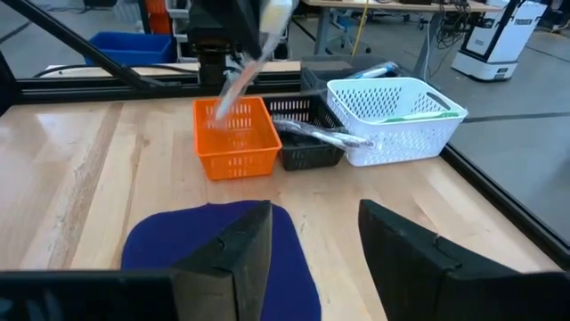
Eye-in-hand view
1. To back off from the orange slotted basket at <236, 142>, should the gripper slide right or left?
right
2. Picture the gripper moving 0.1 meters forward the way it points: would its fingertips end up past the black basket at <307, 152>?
no
